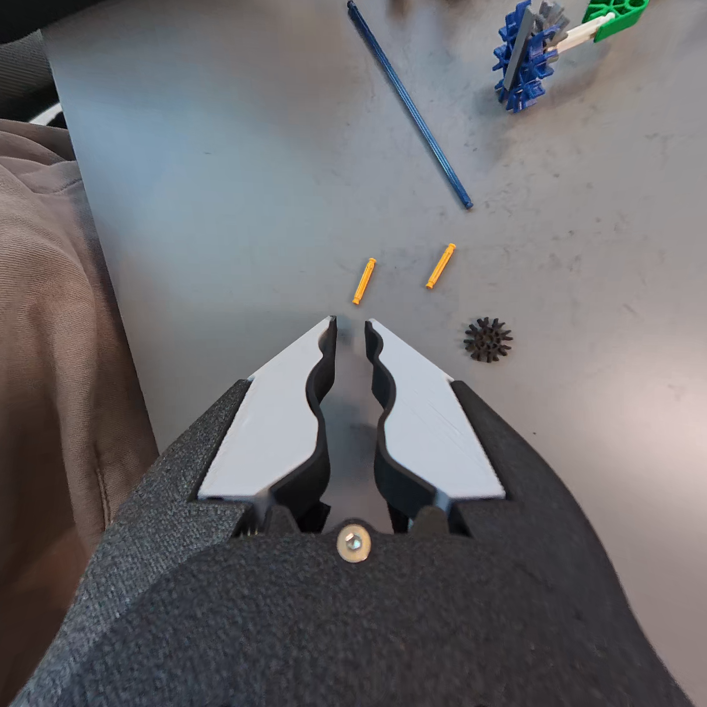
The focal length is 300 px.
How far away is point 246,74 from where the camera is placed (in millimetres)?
175

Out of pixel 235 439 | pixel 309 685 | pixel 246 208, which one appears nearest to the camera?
pixel 309 685

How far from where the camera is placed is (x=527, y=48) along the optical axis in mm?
131

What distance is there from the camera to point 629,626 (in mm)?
46

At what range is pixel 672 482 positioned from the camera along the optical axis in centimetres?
13.9

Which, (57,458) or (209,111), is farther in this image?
(209,111)

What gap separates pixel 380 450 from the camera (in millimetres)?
74

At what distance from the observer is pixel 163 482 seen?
65mm

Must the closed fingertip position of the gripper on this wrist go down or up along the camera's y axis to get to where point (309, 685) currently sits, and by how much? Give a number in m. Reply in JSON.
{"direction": "down", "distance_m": 0.057}

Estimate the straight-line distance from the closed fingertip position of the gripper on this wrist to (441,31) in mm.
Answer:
172

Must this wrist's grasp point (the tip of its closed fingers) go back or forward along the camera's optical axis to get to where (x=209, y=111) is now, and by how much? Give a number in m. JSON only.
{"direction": "forward", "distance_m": 0.023}

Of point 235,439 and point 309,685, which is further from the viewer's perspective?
point 235,439

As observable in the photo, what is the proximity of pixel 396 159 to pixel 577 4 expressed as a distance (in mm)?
125

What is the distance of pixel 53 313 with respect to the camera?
5.44 inches

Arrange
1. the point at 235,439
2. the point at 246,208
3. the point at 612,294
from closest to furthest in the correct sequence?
the point at 235,439
the point at 612,294
the point at 246,208

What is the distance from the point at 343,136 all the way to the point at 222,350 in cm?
13.8

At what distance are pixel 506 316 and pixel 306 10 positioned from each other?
211 millimetres

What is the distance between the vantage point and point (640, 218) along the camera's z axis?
0.15m

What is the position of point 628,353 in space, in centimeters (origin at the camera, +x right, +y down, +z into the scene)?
(13.4, 0.0, 14.5)

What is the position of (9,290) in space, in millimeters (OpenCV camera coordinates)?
(-144, -26, 124)

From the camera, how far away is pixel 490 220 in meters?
0.16

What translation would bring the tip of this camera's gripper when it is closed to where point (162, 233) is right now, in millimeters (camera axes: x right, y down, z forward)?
(-112, -56, 21)

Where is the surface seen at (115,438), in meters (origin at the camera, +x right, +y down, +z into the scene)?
(-0.131, 0.047, 0.164)

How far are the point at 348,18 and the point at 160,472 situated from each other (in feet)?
0.81

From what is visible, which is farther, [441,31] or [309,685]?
[441,31]

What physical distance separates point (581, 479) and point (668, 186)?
0.497 feet

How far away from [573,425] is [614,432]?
0.061 feet
